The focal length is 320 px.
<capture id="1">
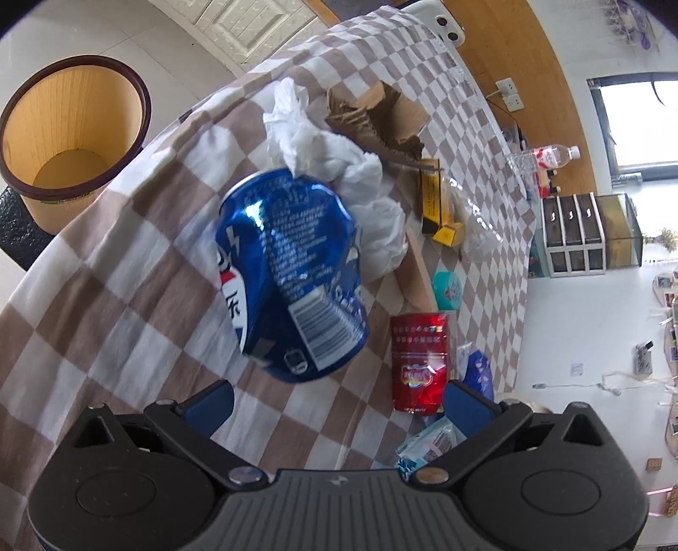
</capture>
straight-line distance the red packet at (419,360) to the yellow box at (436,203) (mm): 169
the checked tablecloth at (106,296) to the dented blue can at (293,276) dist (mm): 92
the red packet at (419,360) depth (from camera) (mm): 261
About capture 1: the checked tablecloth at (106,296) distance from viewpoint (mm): 120
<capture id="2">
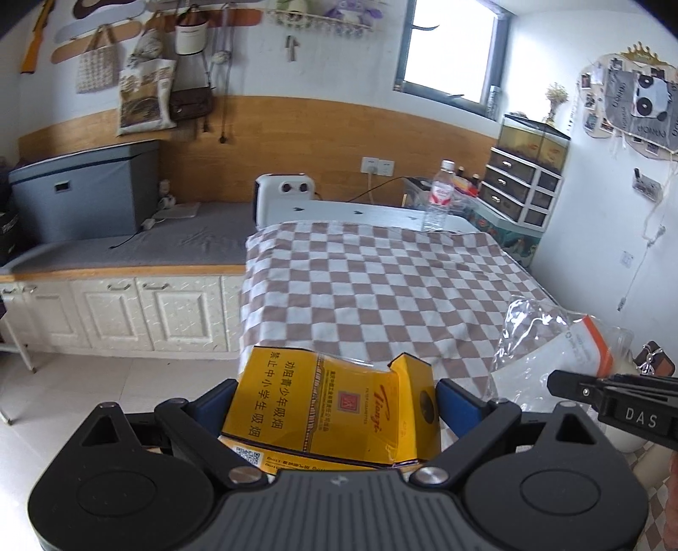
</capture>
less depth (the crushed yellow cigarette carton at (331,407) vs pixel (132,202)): crushed yellow cigarette carton at (331,407)
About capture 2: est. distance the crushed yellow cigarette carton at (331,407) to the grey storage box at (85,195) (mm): 1394
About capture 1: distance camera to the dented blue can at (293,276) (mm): 143
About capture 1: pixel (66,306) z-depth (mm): 103
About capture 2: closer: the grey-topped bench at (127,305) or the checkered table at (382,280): checkered table
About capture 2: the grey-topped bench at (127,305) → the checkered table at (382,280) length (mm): 1031
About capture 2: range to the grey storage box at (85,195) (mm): 920
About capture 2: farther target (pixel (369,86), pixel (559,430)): pixel (369,86)
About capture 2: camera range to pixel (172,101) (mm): 1021
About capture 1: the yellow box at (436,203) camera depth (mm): 313
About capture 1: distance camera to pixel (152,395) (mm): 134
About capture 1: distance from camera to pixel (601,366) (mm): 882
